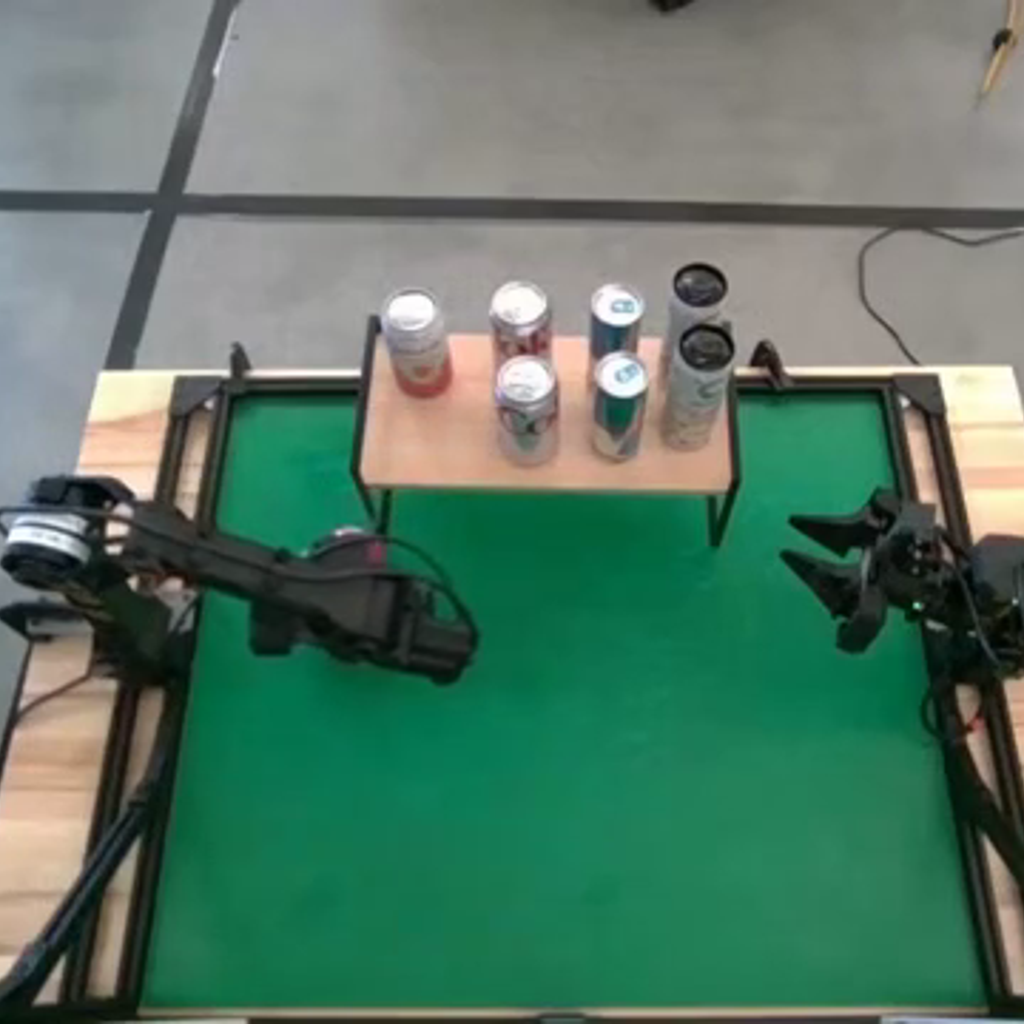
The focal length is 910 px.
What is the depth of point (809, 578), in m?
0.870
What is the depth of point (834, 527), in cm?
90.2
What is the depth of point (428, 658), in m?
0.832
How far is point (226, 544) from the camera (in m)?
0.704
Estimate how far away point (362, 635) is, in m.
0.745
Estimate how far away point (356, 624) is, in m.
0.742
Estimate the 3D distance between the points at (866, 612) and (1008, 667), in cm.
22.5
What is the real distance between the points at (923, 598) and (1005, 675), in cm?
16.6
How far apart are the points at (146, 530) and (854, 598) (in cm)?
61.0
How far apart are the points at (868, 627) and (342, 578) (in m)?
0.462
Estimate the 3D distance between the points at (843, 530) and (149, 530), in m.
0.636
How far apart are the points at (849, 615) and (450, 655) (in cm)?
37.5
